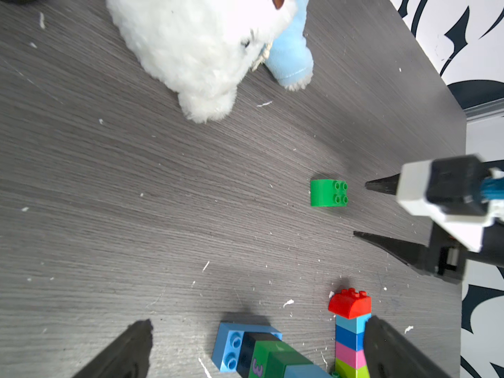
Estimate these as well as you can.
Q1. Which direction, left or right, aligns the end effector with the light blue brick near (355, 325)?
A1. right

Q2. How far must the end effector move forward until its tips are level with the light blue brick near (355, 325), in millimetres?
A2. 131 mm

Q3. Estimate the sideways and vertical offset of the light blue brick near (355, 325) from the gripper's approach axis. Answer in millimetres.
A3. right 123 mm and down 169 mm

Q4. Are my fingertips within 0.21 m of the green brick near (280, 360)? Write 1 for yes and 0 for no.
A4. 1

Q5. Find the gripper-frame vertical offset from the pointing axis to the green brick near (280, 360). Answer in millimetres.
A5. down 90 mm

